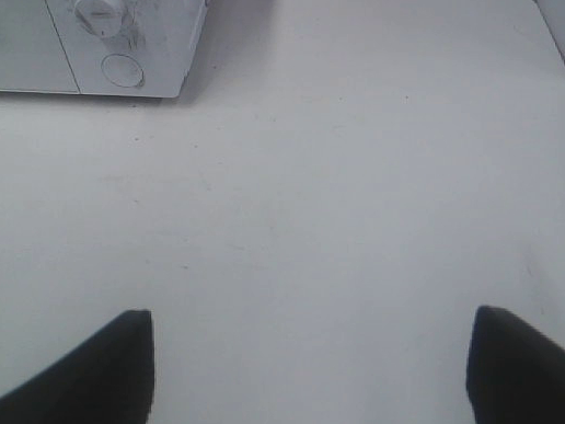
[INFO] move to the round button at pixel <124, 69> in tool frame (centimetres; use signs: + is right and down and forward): -15.9, -1.0, +40.4
